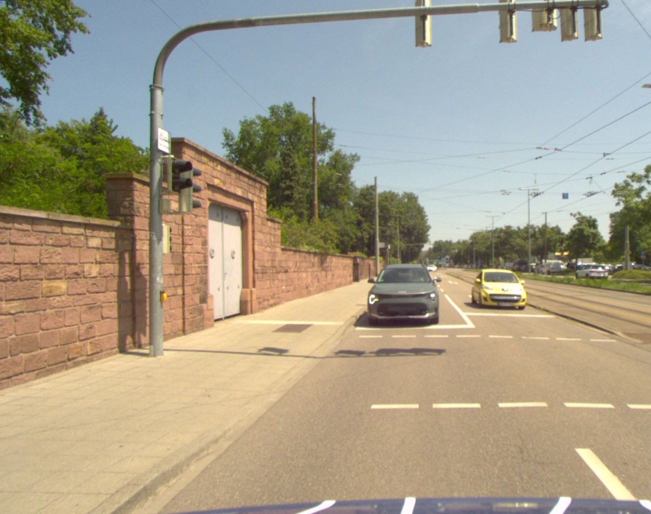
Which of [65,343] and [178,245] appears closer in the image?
[65,343]

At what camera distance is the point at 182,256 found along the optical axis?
387 inches

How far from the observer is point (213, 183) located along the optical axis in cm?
1115

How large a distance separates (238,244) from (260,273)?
1161 millimetres

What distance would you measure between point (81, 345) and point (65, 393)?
978mm

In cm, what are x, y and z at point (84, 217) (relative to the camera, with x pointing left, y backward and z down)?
(428, -947, -70)

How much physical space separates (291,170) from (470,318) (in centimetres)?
2833

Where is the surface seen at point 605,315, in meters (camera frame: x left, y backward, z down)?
(-9.06, -13.32, 1.90)

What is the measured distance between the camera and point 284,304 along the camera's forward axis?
1641 cm

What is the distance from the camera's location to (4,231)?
20.3ft

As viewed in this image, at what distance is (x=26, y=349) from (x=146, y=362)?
1.66m

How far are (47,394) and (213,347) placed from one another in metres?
3.14

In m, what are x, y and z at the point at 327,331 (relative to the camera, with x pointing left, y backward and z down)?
(-0.14, -10.98, 1.77)

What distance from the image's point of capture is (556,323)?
1207cm

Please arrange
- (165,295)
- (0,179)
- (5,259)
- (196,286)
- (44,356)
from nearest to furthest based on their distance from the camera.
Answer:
(5,259)
(44,356)
(0,179)
(165,295)
(196,286)

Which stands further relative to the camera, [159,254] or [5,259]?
[159,254]

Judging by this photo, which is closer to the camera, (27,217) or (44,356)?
(44,356)

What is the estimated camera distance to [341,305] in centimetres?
1690

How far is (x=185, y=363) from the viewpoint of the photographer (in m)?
7.89

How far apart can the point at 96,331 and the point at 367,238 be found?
54.6m

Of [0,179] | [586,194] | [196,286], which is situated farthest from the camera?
[586,194]

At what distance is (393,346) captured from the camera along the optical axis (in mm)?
9075

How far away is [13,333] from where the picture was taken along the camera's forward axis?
20.4 feet
